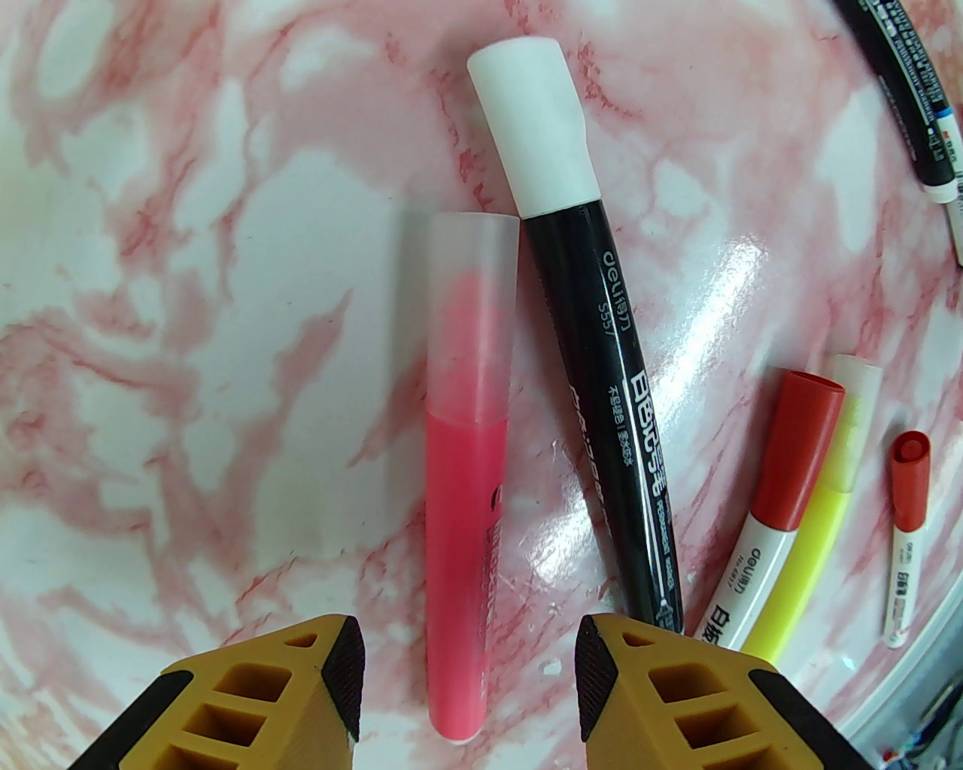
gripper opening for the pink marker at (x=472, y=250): 14 millimetres
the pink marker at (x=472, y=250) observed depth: 83 millimetres
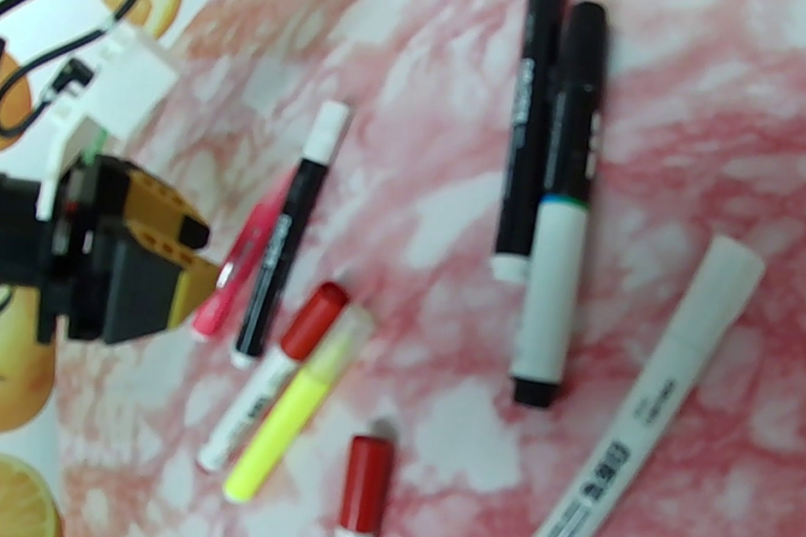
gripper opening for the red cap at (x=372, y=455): 16 millimetres
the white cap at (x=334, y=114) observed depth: 262 millimetres
